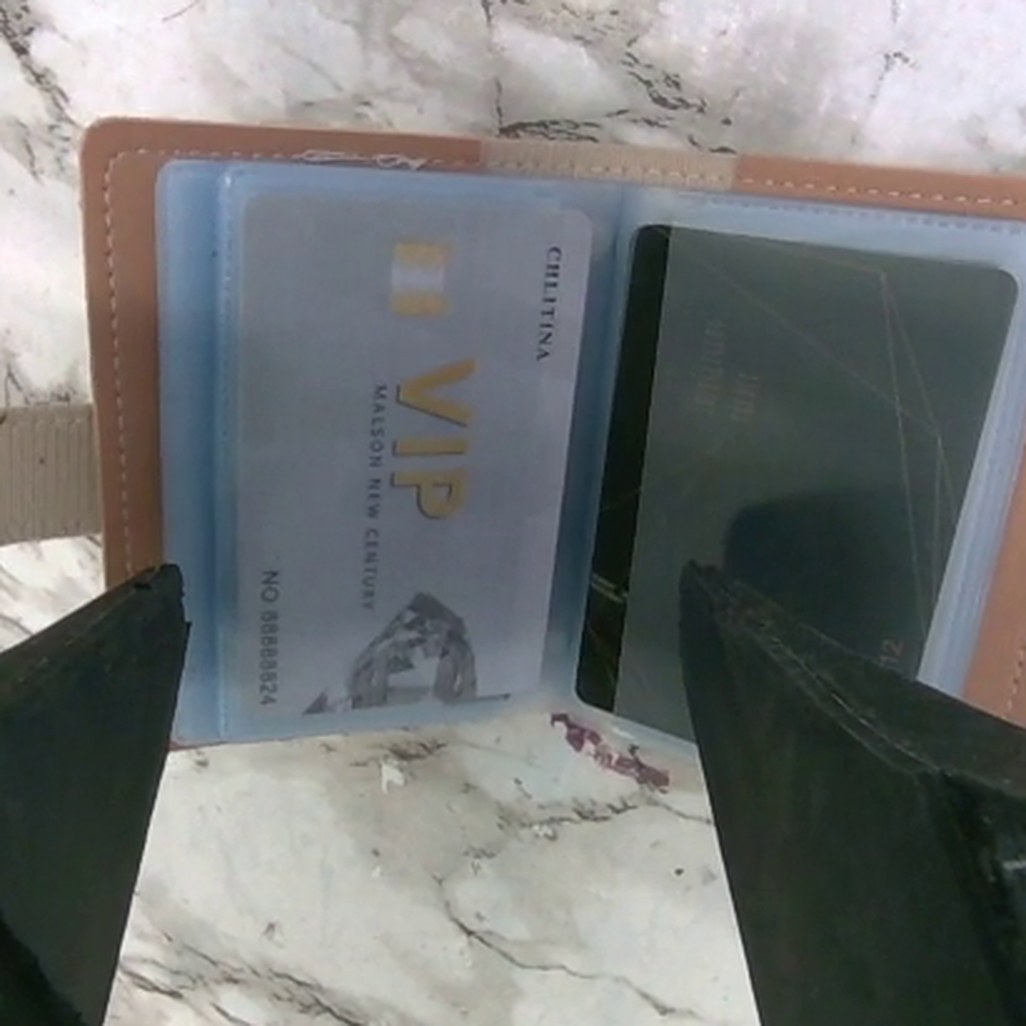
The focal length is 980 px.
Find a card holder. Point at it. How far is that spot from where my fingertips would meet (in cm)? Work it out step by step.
Where the fingertips would meet: pixel (428, 592), depth ≈ 14.9 cm
Card holder: pixel (278, 258), depth ≈ 13.6 cm
Forward = object depth - fingertip depth = 13.6 - 14.9 = -1.3 cm
Right of the fingertips ≈ -2.0 cm
Down from the fingertips ≈ -4.8 cm
Total distance = √(forward² + right² + down²) = √((-1.3)² + (-2.0)² + (-4.8)²) = 5.4 cm
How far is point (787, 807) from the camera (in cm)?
9.8
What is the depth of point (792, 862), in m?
0.097
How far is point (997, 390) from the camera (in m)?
0.135
